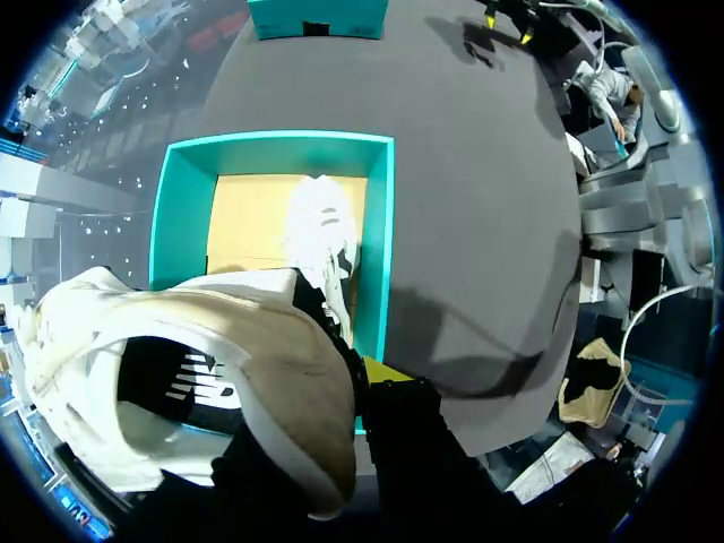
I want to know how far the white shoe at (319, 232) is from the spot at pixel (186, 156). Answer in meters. around 0.231 meters
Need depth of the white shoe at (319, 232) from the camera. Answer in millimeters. around 301 millimeters
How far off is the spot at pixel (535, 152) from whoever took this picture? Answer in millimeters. around 414 millimeters
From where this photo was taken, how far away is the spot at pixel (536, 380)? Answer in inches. around 17.3 inches
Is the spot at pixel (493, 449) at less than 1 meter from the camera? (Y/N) Y
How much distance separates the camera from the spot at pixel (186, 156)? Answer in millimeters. around 249 millimeters
